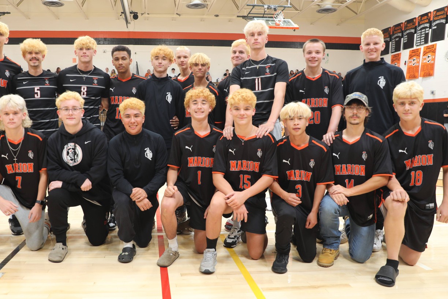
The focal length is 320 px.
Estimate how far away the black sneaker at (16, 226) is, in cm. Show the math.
Opposite edges: (11, 214), (19, 235)
Physical span across the line of sight ≈ 27.6 cm
Apparent span = √((19 - 11)² + (235 - 214)²) = 22 px
Distance from the camera = focal length × physical span / apparent span = 320 × 27.6 / 22 = 401.5 cm
